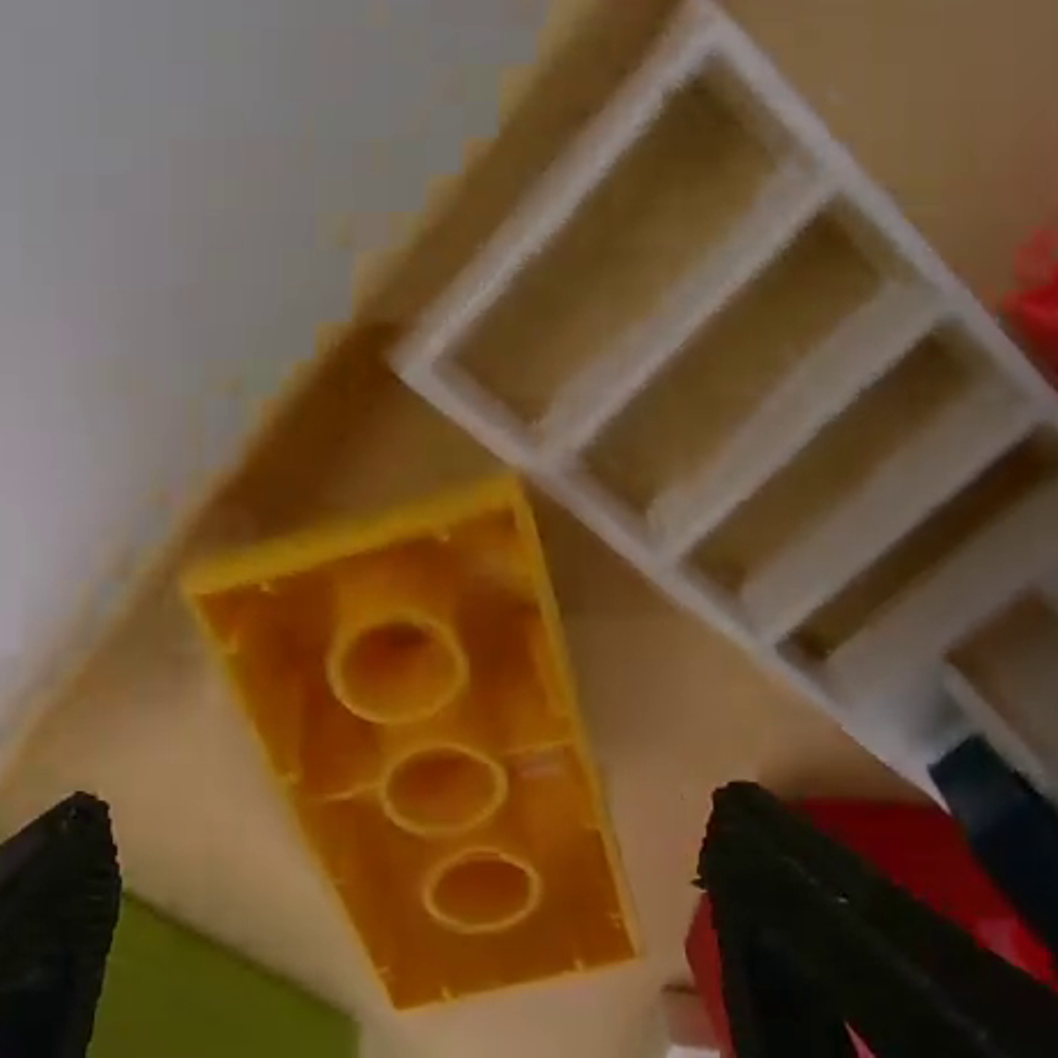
[request] Which direction, left or right as seen in the image, should the orange block seen at column 463, row 748 be nudged to get it closer to the green block seen at column 208, row 992?
[reply] left
[request] Told to pick the object farther right in the photo, which should the robot choose: the orange block seen at column 463, row 748 or the red block seen at column 932, row 859?
[reply] the red block
[request] If I exchange the positions of the green block seen at column 208, row 992 and the red block seen at column 932, row 859, which way does the red block seen at column 932, row 859 travel in this photo, right or left?
[reply] left
[request] If a horizontal line swept down the image from its top edge, which would it touch first, the orange block seen at column 463, row 748 or the green block seen at column 208, row 992?
[reply] the orange block
